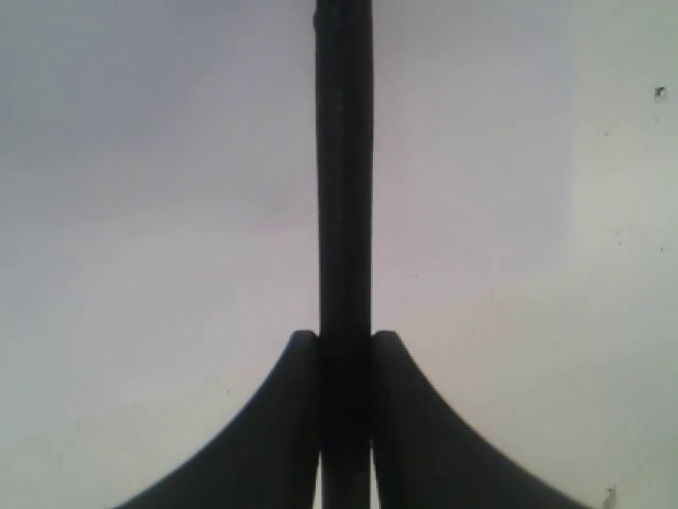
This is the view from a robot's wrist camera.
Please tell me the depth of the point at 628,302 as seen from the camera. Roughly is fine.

It's about 21cm away.

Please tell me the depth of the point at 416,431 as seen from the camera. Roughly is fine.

It's about 8cm away.

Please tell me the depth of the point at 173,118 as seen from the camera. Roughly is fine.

It's about 14cm away.

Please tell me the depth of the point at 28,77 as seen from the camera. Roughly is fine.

It's about 13cm away.

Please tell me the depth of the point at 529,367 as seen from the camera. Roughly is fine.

It's about 21cm away.

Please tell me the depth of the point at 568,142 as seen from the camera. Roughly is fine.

It's about 18cm away.

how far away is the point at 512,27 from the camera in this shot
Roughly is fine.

15cm, roughly.

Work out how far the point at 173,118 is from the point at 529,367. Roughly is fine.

Around 16cm, point to point.

